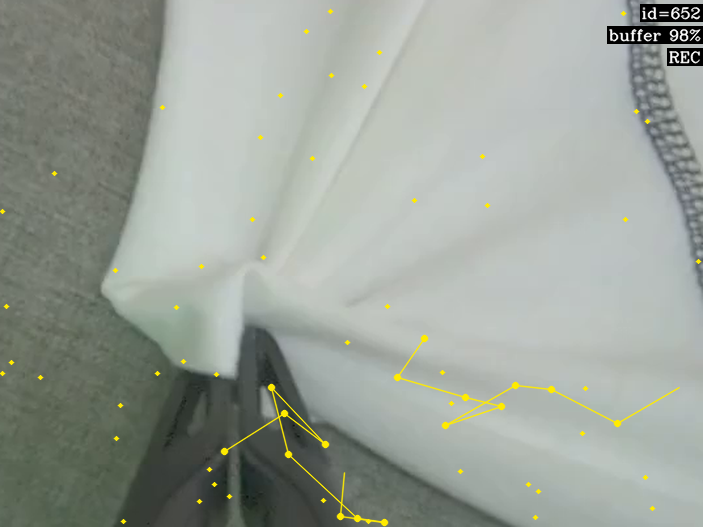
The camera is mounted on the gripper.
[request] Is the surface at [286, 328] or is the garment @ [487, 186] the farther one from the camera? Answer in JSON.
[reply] {"value": "garment @ [487, 186]"}
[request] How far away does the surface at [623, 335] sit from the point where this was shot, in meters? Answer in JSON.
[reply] {"value_m": 0.141}
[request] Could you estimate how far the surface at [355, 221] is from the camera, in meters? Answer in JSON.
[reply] {"value_m": 0.119}
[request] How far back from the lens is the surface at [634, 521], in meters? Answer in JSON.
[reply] {"value_m": 0.135}
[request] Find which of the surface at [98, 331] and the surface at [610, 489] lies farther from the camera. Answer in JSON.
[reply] {"value": "surface at [610, 489]"}
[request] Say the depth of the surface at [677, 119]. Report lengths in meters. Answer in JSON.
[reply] {"value_m": 0.152}
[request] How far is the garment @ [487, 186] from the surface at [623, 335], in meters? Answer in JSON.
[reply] {"value_m": 0.041}
